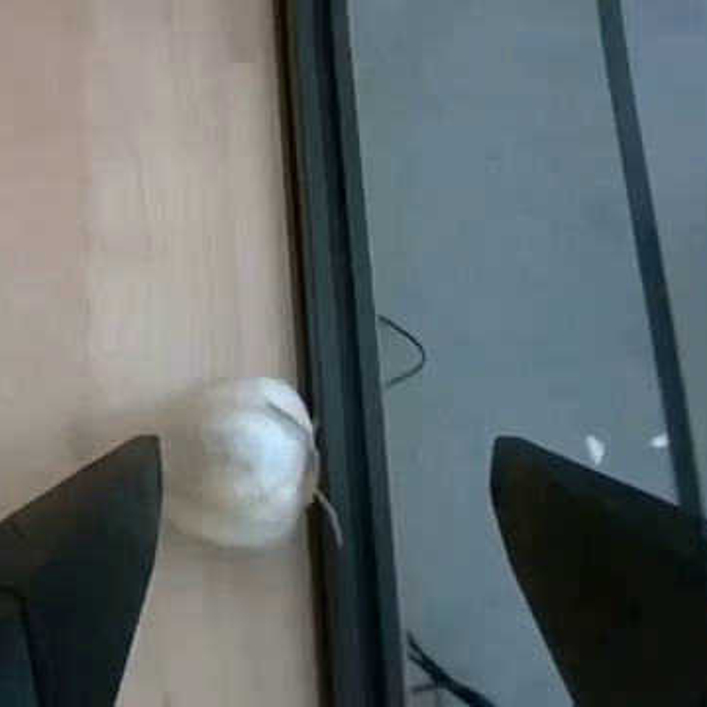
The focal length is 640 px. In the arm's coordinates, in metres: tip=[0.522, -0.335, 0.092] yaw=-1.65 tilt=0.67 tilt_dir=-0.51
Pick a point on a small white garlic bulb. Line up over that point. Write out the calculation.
Small white garlic bulb: at (234, 462)
Where the gripper would land: (257, 476)
Offset right in the picture ~ -0.005 m
Offset up in the picture ~ 0.004 m
Picture right, in the arm's axes = (cos(yaw), sin(yaw)) = (cos(-1.65), sin(-1.65)) = (-0.079, -0.997)
Picture up, in the arm's axes = (-sin(yaw), cos(yaw)) = (0.997, -0.079)
Move = offset right * picture right + offset up * picture up = -0.005 * (-0.079, -0.997) + 0.004 * (0.997, -0.079) = (0.004, 0.005) m
Goal = tip + move = (0.522, -0.335) + (0.004, 0.005) = (0.526, -0.330) m
Length of the move = sqrt(0.004**2 + 0.005**2) = 0.006 m
Lined up already (within 0.02 m)? 0.006 < 0.02, so yes
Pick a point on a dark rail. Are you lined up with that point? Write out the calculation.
Dark rail: at (323, 234)
Where the gripper would land: (257, 476)
Offset right in the picture ~ 0.027 m
Offset up in the picture ~ 0.075 m
Picture right, in the arm's axes = (cos(yaw), sin(yaw)) = (cos(-1.65), sin(-1.65)) = (-0.079, -0.997)
Picture up, in the arm's axes = (-sin(yaw), cos(yaw)) = (0.997, -0.079)
Move = offset right * picture right + offset up * picture up = 0.027 * (-0.079, -0.997) + 0.075 * (0.997, -0.079) = (0.073, -0.033) m
Goal = tip + move = (0.522, -0.335) + (0.073, -0.033) = (0.595, -0.368) m
Length of the move = sqrt(0.073**2 + (-0.033)**2) = 0.080 m
Lined up (within 0.02 m)? 0.080 >= 0.02, so no
